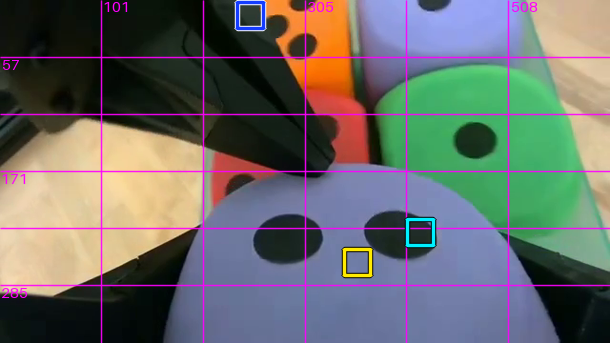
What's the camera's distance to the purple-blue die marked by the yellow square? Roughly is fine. 7 cm
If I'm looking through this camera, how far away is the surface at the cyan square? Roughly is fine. 7 cm
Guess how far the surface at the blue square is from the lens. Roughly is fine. 8 cm
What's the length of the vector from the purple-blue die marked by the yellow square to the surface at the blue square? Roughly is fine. 7 cm
